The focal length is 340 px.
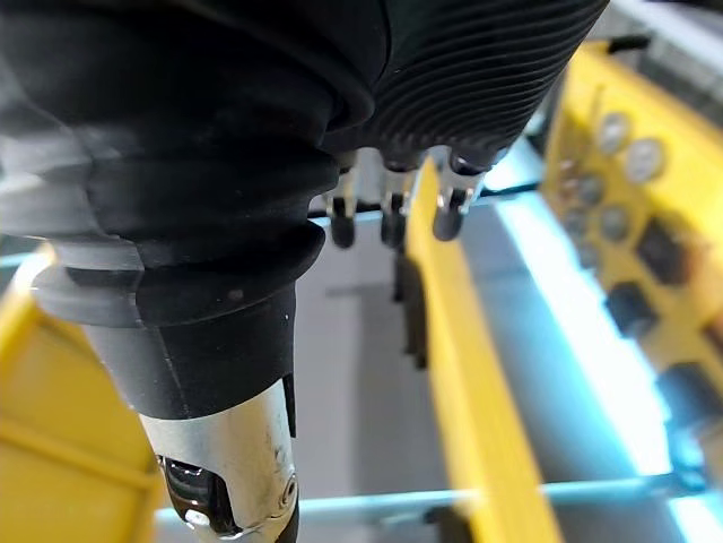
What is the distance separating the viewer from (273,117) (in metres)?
0.054

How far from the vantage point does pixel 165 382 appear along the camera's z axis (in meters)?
0.069

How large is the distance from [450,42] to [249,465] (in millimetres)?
107

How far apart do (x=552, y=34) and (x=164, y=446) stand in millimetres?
122

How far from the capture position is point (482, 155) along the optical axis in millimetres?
105

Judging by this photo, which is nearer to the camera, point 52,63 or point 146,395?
point 52,63

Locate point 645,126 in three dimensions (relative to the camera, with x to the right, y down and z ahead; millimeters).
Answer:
(539, -294, 620)

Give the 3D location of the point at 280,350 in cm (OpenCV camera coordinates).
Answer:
(-1.7, 1.5, 7.9)

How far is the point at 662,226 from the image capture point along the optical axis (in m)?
0.609

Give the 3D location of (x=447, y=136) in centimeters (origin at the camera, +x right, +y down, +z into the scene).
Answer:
(2.6, -4.1, 9.4)

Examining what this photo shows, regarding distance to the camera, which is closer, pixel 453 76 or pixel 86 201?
pixel 86 201

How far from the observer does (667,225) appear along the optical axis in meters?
0.599

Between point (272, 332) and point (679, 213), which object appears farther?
point (679, 213)

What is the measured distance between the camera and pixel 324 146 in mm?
97

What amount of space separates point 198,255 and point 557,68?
8.9 centimetres

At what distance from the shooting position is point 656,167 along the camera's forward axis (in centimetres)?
60.4

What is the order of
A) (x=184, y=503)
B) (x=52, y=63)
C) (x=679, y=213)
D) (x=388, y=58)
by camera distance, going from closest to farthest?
(x=52, y=63)
(x=388, y=58)
(x=184, y=503)
(x=679, y=213)

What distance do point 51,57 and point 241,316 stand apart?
45 millimetres

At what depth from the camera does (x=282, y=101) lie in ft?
0.175

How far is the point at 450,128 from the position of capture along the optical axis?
0.091 meters

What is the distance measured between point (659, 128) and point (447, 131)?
75.1 cm

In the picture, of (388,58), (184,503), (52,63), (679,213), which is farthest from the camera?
(679,213)
